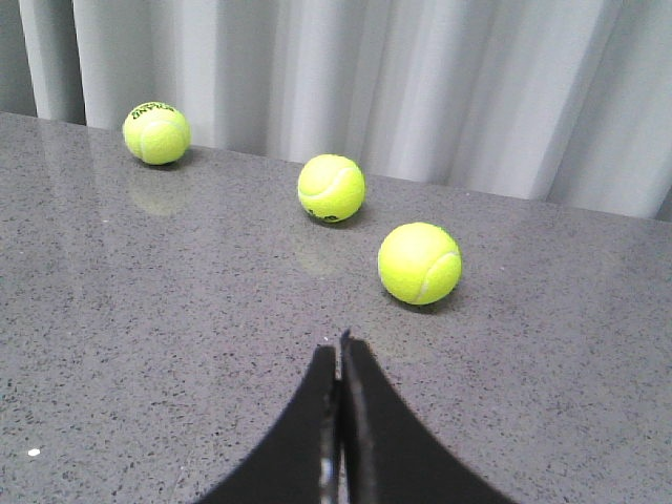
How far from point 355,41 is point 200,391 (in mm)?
423

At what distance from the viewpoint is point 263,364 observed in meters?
0.350

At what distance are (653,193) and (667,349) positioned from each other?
274mm

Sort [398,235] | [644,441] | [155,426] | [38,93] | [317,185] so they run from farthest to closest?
[38,93] > [317,185] > [398,235] > [644,441] > [155,426]

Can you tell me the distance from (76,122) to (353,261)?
44.0 cm

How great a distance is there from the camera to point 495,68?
0.603 meters

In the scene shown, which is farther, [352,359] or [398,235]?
[398,235]

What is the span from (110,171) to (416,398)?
0.400 meters

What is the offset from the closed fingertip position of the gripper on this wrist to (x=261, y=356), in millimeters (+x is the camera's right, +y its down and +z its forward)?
(-52, 48, 240)

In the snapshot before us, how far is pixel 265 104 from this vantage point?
2.112 ft

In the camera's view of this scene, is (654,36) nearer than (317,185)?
No

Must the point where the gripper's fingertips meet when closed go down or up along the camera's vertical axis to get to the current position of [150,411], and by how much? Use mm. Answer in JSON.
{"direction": "down", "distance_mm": 70}

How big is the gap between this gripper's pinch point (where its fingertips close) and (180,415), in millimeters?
226

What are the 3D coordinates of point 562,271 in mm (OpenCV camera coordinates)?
(223, 31, 505)

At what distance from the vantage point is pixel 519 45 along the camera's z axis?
0.583m

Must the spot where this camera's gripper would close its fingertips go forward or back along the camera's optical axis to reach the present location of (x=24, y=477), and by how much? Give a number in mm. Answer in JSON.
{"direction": "forward", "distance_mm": 149}

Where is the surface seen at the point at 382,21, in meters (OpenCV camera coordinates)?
(0.056, -0.243, 0.580)

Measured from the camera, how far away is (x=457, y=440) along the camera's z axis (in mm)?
320

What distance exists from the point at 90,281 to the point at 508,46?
0.496m

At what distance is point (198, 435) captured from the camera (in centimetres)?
30.0

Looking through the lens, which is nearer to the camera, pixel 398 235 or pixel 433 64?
pixel 398 235

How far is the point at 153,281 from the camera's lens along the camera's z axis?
0.409m

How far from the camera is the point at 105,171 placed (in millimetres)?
552

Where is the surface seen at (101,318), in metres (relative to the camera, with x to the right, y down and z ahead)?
(-0.163, 0.056, 0.367)

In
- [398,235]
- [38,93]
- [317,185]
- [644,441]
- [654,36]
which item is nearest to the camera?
[644,441]

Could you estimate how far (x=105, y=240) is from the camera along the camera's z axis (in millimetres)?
447

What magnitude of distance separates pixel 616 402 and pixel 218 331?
0.936 ft
